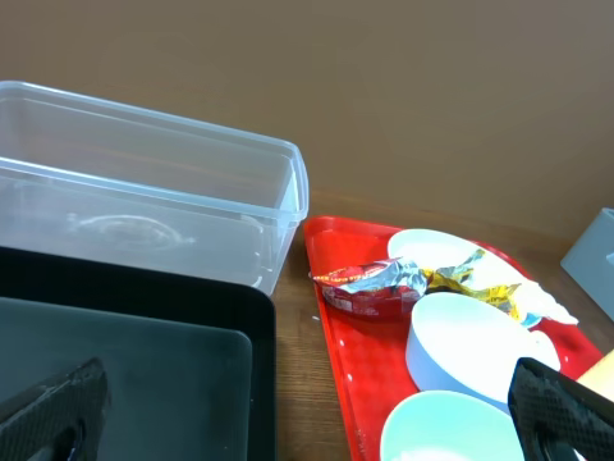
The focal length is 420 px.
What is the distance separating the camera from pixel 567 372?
40.0 cm

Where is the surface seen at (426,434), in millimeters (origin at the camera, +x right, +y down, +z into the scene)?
(79, 135, 271)

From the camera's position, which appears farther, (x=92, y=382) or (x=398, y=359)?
(x=398, y=359)

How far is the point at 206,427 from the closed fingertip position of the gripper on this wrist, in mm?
200

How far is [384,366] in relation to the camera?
347 millimetres

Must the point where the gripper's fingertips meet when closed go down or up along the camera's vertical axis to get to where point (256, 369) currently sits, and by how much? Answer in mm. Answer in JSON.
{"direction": "down", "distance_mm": 68}

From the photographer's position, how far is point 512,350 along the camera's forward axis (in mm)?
351

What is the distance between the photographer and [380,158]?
618mm

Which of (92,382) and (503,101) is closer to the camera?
(92,382)

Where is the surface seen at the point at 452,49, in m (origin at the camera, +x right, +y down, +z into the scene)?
(0.194, -0.242, 0.551)

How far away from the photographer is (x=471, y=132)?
612mm

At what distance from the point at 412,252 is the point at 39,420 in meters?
0.472

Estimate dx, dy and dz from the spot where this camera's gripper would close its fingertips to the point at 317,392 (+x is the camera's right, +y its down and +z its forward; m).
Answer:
(0.008, 0.087, 0.215)

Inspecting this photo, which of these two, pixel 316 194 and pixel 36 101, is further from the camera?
pixel 316 194

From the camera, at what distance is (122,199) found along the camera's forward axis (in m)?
0.306

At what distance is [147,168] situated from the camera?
0.477 m

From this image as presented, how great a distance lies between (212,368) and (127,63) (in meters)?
0.409

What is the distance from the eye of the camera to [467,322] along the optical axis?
36.5 cm

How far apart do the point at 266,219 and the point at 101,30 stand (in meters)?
0.362

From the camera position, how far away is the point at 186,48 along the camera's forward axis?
51.8 centimetres

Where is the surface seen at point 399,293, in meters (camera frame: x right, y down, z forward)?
(0.080, 0.055, 0.358)

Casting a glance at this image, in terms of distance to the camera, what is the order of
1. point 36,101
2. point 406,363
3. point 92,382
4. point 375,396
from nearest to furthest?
point 92,382, point 375,396, point 406,363, point 36,101

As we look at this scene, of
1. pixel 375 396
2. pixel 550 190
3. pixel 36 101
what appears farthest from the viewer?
pixel 550 190

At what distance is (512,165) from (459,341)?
40.2 cm

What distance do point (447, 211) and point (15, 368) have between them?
0.595 metres

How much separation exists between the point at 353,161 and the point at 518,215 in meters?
0.308

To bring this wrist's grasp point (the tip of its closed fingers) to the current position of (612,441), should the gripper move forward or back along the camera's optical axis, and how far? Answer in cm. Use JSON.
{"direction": "back", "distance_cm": 3.2}
